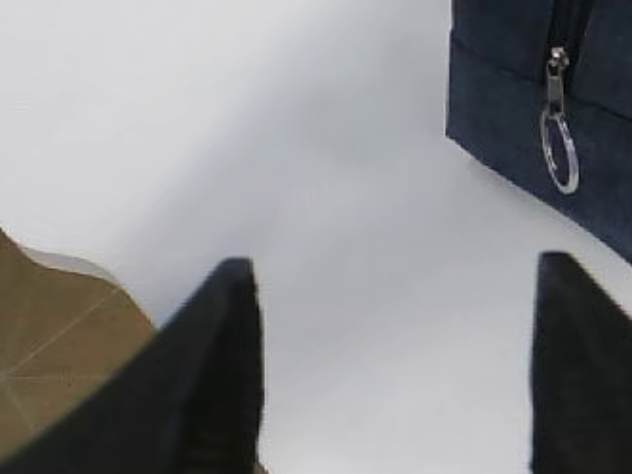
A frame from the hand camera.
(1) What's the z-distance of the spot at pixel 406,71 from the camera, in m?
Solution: Approximately 0.446 m.
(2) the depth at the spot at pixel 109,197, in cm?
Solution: Approximately 44.9 cm.
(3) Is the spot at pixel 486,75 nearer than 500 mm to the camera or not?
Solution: Yes.
